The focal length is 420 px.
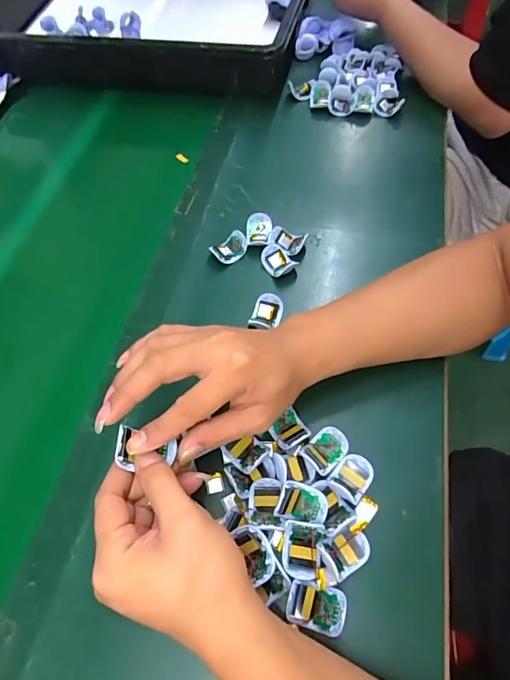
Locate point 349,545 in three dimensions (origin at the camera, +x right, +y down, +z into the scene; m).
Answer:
(0.075, 0.162, 0.333)

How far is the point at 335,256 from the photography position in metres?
0.491

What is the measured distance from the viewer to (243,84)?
25.34 inches

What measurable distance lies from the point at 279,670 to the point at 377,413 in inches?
8.90

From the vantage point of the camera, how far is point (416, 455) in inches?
15.10

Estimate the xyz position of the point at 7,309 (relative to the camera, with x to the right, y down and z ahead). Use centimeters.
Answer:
(-49.1, -6.1, 83.5)

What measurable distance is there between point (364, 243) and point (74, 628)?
0.465 metres

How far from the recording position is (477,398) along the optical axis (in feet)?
3.950

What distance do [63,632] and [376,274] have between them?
17.39 inches

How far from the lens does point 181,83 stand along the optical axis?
689 mm

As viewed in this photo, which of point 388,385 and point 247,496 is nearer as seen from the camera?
point 247,496

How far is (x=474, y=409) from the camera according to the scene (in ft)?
3.942

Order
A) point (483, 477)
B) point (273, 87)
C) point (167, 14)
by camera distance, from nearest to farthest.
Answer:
point (483, 477)
point (273, 87)
point (167, 14)

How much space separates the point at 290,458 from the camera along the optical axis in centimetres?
37.1

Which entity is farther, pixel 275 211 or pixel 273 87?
pixel 273 87

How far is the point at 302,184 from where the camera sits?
22.37 inches

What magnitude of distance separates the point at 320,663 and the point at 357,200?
1.585 ft

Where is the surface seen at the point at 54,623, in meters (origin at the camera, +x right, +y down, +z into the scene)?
(-0.152, 0.216, 0.320)

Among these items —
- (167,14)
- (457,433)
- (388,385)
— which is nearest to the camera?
(388,385)

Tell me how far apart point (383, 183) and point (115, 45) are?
0.460 m

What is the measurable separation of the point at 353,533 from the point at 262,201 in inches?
15.91

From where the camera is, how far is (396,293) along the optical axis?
388mm

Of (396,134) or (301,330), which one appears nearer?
(301,330)
